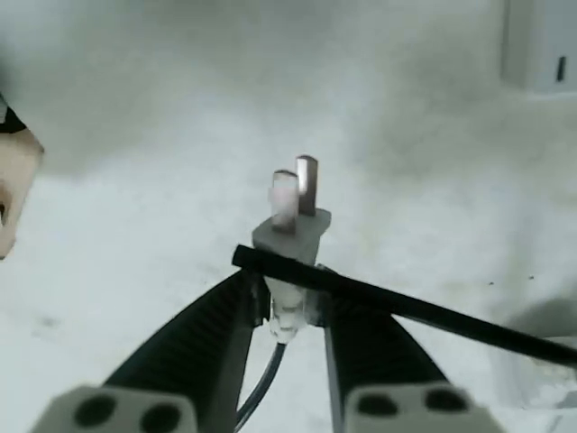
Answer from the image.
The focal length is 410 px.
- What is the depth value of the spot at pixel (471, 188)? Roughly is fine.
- approx. 6 inches
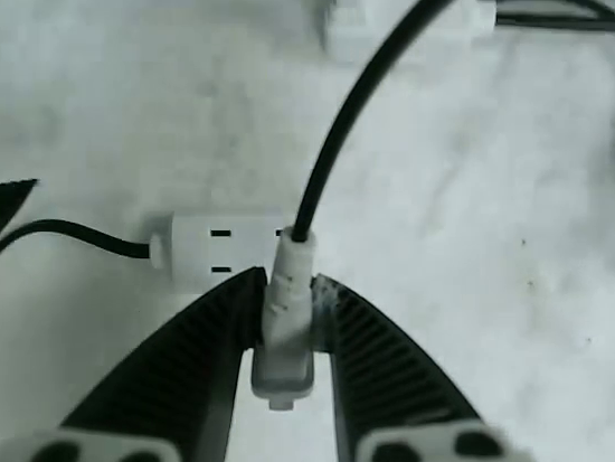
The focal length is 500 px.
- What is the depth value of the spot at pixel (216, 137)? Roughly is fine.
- approx. 7 inches
